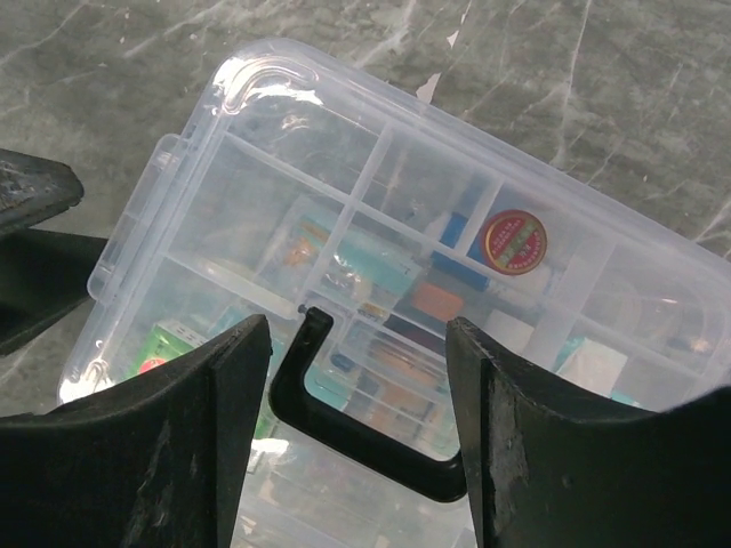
**Give the depth of pixel 238,159 relative to the camera. Give it in inches.**
~6.3 inches

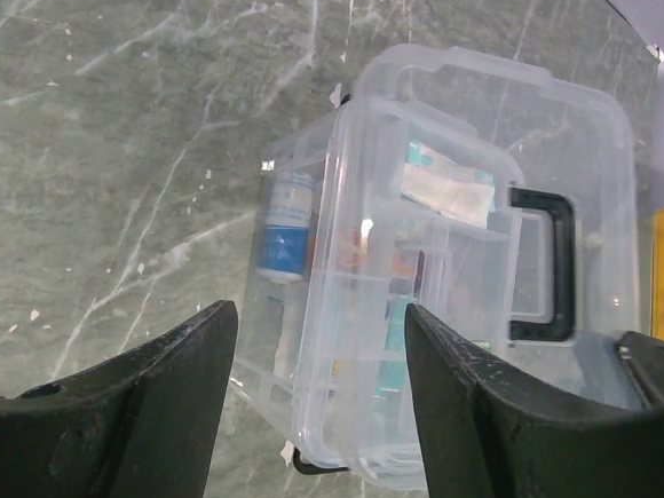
**Give the depth of pixel 7,338 relative to the camera. Give it in inches.**
~10.5 inches

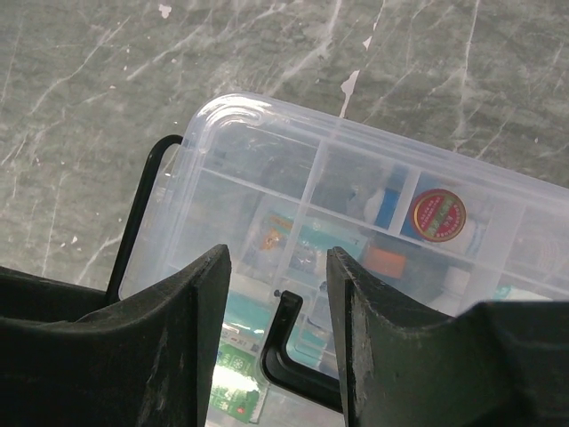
**Give the depth of pixel 526,133 relative to the camera. Give it in inches.**
~10.4 inches

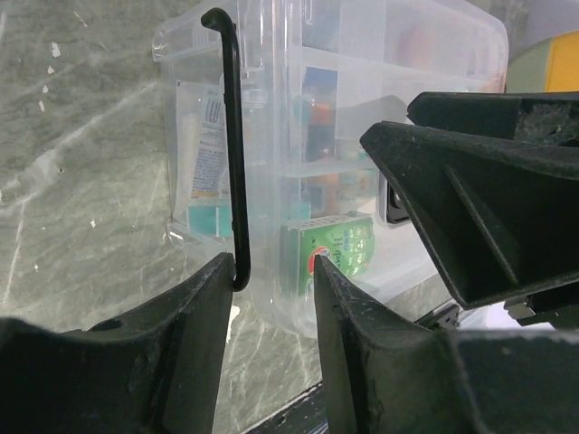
**Give the depth of pixel 20,210 relative to the camera. Give it in inches.**
~7.5 inches

